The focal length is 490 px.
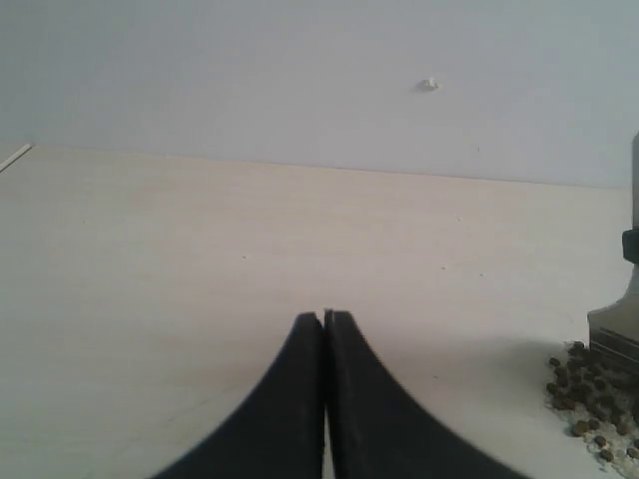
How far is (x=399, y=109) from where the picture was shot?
635 mm

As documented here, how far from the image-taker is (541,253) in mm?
533

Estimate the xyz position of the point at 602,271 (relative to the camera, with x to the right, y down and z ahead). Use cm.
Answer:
(29.4, 5.6, 51.3)

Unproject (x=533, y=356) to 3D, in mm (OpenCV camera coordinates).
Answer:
(174, 112, 399)

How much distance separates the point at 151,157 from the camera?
2.205 ft

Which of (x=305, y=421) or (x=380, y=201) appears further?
(x=380, y=201)

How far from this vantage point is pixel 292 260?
0.488 metres

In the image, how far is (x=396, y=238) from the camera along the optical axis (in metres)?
0.540

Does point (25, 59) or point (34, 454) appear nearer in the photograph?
point (34, 454)

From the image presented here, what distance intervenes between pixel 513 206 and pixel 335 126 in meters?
0.250

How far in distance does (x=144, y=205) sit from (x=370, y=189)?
279 mm

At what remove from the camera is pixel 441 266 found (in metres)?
0.499

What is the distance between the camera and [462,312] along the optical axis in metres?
0.440

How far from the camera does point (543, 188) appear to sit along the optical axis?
2.233 feet

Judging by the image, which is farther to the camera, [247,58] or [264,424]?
[247,58]

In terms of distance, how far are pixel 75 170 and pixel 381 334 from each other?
0.447m

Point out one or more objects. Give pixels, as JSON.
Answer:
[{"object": "silver ferrule", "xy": [618, 334]}]

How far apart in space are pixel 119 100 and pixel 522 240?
0.523 metres
